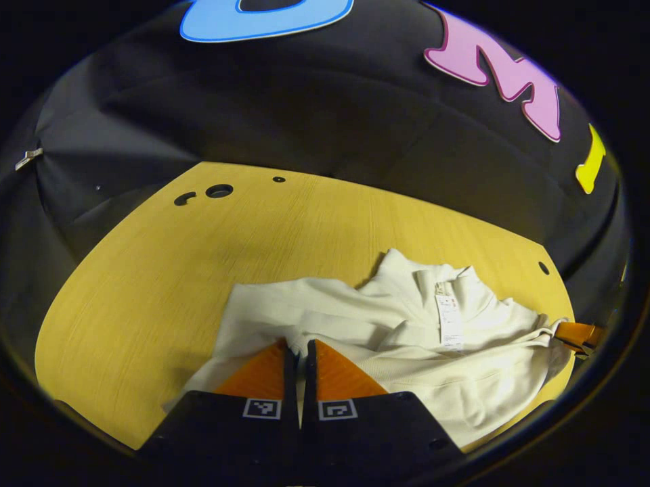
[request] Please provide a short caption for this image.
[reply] A robotic gripper reaches towards a crumpled pale garment on a table.
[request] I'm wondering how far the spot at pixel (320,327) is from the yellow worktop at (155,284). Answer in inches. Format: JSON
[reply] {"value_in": 7.8}
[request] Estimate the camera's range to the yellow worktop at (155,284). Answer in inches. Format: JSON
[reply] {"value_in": 7.6}
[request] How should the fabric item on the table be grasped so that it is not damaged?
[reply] Gently, without pulling or stretching it.
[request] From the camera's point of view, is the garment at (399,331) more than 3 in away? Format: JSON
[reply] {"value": true}
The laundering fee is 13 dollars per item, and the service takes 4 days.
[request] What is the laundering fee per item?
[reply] 13 dollars
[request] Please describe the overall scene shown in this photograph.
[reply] A cream-coloured garment lies loosely crumpled on a light wooden table, with a dark gripper with orange fingers in the foreground. Another orange-tipped device appears to be holding the fabric at the right. Black cloth hangs behind the table, decorated with large blue, pink and yellow letters.
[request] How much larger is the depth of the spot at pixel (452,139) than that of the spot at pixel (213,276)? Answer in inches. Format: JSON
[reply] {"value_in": 2.9}
